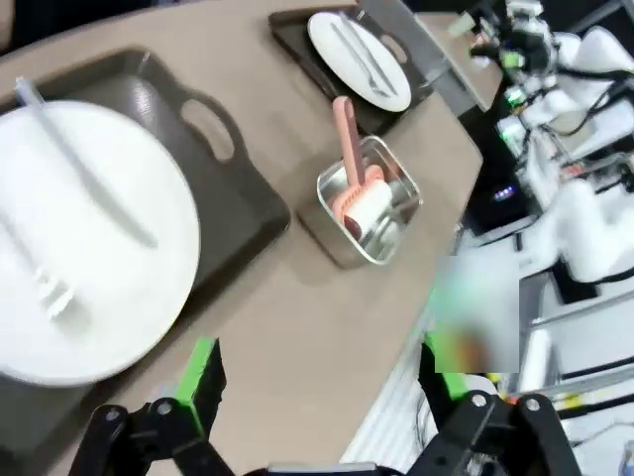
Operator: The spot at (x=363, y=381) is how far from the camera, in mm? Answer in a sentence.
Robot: From where the picture was taken, the spot at (x=363, y=381) is about 407 mm away.
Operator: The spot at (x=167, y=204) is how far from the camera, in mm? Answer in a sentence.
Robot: From where the picture was taken, the spot at (x=167, y=204) is about 313 mm away.
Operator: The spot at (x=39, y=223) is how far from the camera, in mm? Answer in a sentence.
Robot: From where the picture was taken, the spot at (x=39, y=223) is about 234 mm away.
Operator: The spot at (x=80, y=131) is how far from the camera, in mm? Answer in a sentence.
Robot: From where the picture was taken, the spot at (x=80, y=131) is about 273 mm away.
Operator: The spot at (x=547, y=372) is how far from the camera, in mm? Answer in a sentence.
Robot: From where the picture was taken, the spot at (x=547, y=372) is about 1039 mm away.
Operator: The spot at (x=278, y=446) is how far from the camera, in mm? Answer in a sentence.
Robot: From where the picture was taken, the spot at (x=278, y=446) is about 315 mm away.
